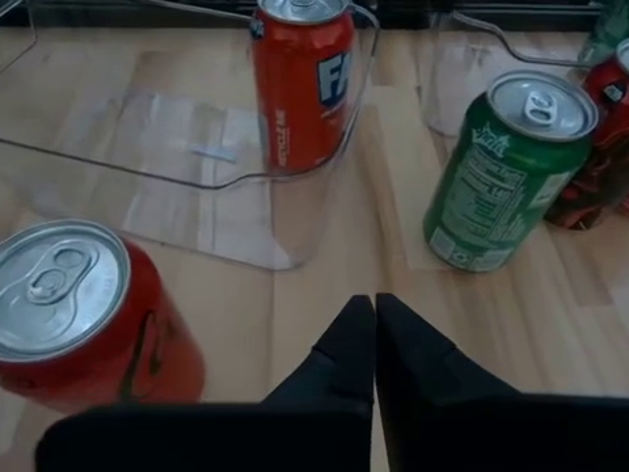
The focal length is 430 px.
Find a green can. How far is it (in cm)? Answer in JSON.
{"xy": [506, 163], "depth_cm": 21.6}
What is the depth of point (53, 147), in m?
0.355
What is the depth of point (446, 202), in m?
0.268
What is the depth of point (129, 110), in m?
0.384
